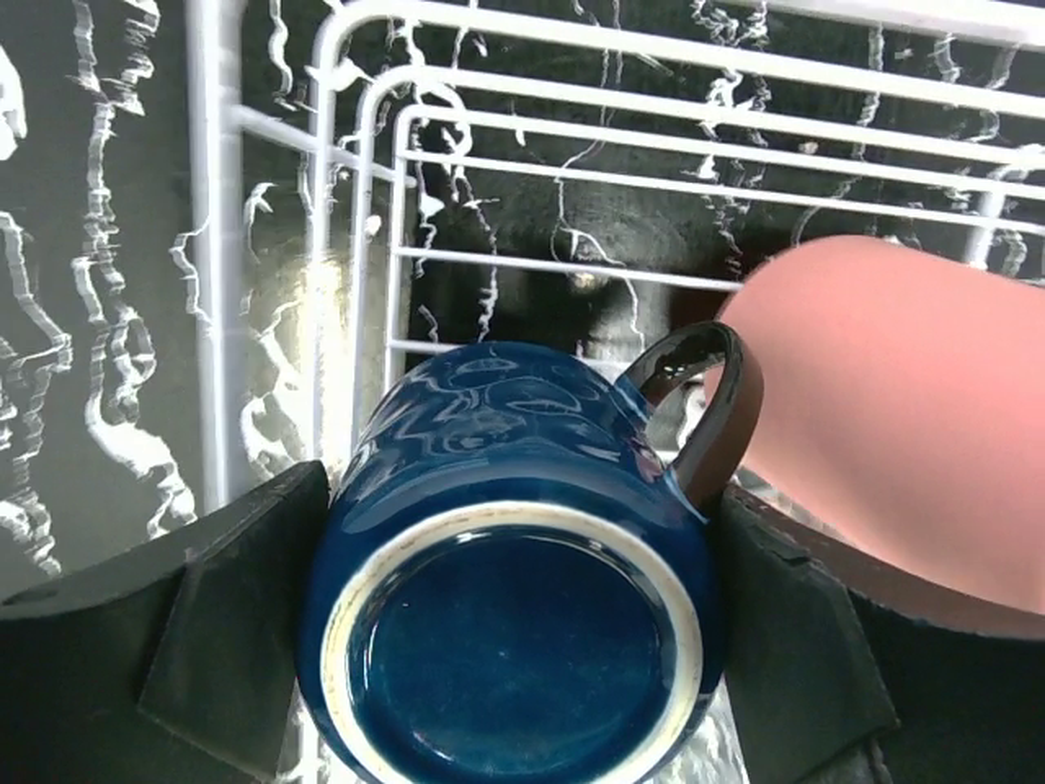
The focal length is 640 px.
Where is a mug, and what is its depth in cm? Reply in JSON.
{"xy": [513, 624], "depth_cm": 11.2}
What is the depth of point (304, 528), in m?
0.12
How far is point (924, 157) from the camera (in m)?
0.23
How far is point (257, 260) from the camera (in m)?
0.22
